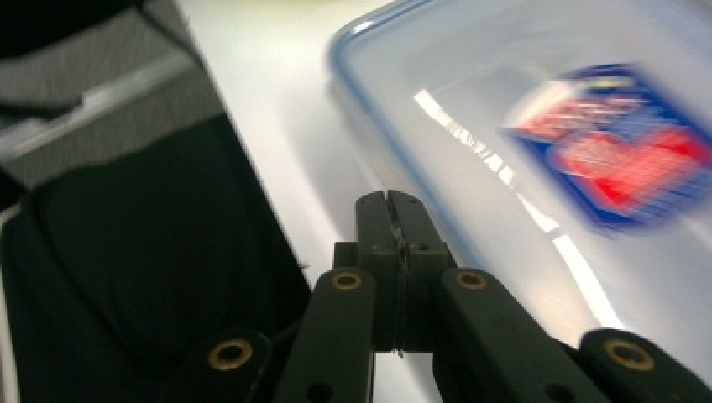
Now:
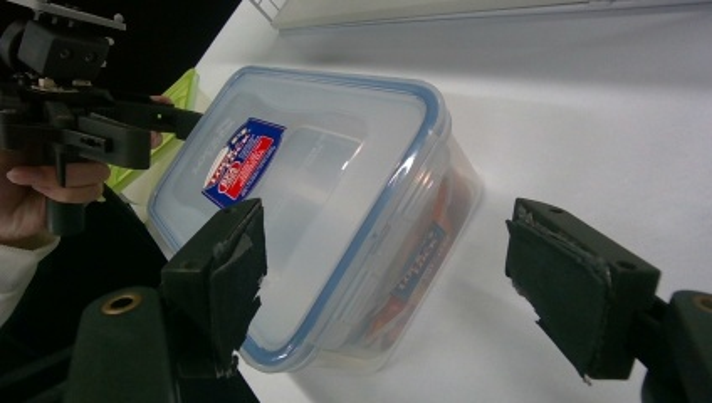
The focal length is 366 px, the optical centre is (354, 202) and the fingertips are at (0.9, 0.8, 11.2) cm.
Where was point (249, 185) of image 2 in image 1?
[653, 207]
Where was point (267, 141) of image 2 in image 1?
[700, 149]
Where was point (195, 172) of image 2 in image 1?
[469, 73]
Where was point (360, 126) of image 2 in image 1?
out of view
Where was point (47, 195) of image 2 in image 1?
out of view
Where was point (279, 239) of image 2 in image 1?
out of view
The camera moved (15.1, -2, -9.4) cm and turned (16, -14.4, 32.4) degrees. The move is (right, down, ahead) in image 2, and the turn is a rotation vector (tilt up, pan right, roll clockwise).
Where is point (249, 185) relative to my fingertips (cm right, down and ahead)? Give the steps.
In image 1: (653, 207)
Lens distortion: small
Corrected for the turn = (653, 207) rotated by (-16, 14.4, -32.4) degrees = (803, 86)
Parallax in x = 803 − 249 = 554 px
Pixels from centre = 803 − 354 = 449 px
Depth = (focal length × move right − pixels from centre × move ahead) / parallax = (366 × 15.1 − 449 × (-9.4)) / 554 = (5526.6 − (-4220.6)) / 554 = 9747.2 / 554 = 17.6 cm
Right of the camera = (x − centre x) × depth / focal length = (249 − 354) × 17.6 / 366 = -5.0 cm
Down from the camera = (y − centre y) × depth / focal length = (185 − 202) × 17.6 / 366 = -0.8 cm
Offset = (right, down, depth) − fingertips = (-5.0, -0.8, 17.6) − (0.9, 0.8, 11.2) = (-5.9, -1.6, 6.4) cm
Would closing now pinch that exact spot? no
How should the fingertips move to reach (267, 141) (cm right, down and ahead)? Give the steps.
In image 1: (700, 149)
Lens distortion: small
Corrected for the turn = (700, 149) rotated by (-16, 14.4, -32.4) degrees = (798, 2)
Parallax in x = 798 − 267 = 531 px
Pixels from centre = 798 − 354 = 444 px
Depth = (focal length × move right − pixels from centre × move ahead) / parallax = (366 × 15.1 − 444 × (-9.4)) / 531 = (5526.6 − (-4173.6)) / 531 = 9700.2 / 531 = 18.3 cm
Right of the camera = (x − centre x) × depth / focal length = (267 − 354) × 18.3 / 366 = -4.4 cm
Down from the camera = (y − centre y) × depth / focal length = (141 − 202) × 18.3 / 366 = -3.0 cm
Offset = (right, down, depth) − fingertips = (-4.4, -3.0, 18.3) − (0.9, 0.8, 11.2) = (-5.3, -3.8, 7.1) cm
Would closing now pinch that exact spot? no
